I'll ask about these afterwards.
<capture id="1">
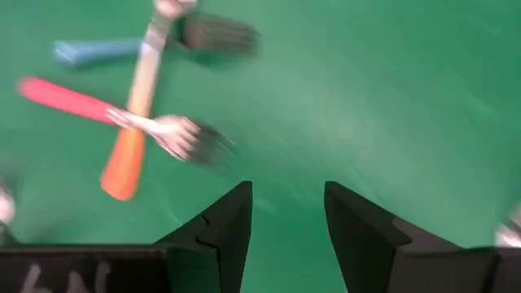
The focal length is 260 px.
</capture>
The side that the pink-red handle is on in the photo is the left.
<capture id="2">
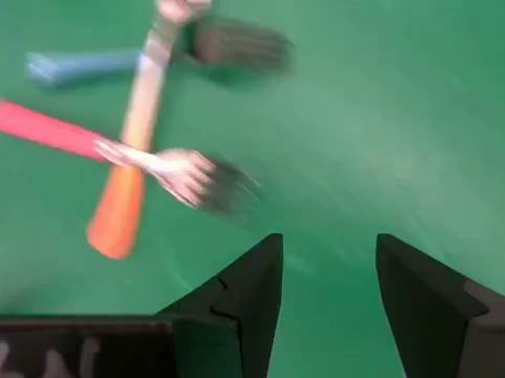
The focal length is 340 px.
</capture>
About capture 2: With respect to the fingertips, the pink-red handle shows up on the left side of the frame.
